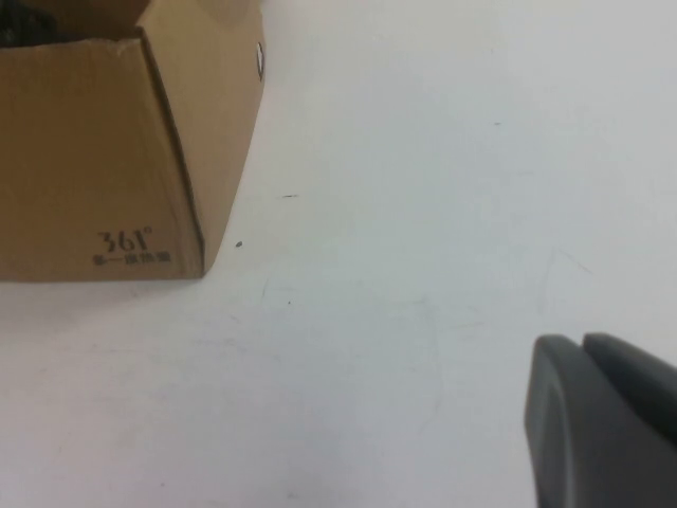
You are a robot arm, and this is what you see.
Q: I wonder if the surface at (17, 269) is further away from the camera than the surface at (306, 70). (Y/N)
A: N
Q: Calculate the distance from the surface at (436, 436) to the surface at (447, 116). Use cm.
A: 23.5 centimetres
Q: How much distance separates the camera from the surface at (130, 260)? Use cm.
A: 30.5 centimetres
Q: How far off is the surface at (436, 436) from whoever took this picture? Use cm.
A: 24.2 centimetres
